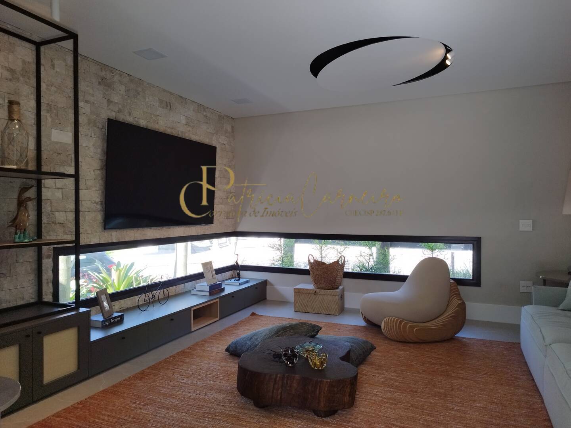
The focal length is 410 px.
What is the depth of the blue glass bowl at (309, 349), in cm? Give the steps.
Opposite edges: (297, 353), (321, 344)
Physical span ≈ 17.7 cm
Span in the image = √((321 − 297)² + (353 − 344)²) = 26 px
Distance from the camera = focal length × physical span ÷ span in the image = 410 × 17.7 ÷ 26 = 279.1 cm
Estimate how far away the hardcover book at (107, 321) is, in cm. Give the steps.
Opposite edges: (90, 322), (123, 318)
Physical span ≈ 30.1 cm
Span in the image = √((123 − 90)² + (322 − 318)²) = 33 px
Distance from the camera = focal length × physical span ÷ span in the image = 410 × 30.1 ÷ 33 = 374.0 cm
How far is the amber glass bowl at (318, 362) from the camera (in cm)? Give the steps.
Opposite edges: (306, 358), (327, 358)
Physical span ≈ 13.4 cm
Span in the image = 327 − 306 = 21 px
Distance from the camera = focal length × physical span ÷ span in the image = 410 × 13.4 ÷ 21 = 261.6 cm
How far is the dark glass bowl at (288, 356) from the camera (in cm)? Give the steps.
Opposite edges: (289, 347), (289, 367)
Physical span ≈ 13.1 cm
Span in the image = 367 − 347 = 20 px
Distance from the camera = focal length × physical span ÷ span in the image = 410 × 13.1 ÷ 20 = 268.6 cm
